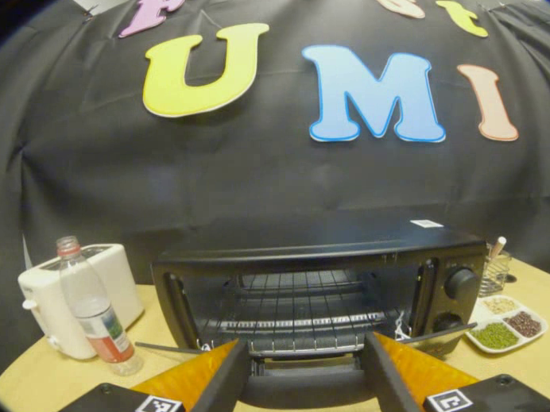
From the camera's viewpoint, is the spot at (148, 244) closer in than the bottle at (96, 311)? No
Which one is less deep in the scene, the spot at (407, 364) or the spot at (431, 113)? The spot at (407, 364)
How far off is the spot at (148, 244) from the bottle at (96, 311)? 37.4 cm
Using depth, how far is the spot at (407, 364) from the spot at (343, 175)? 50.3 cm
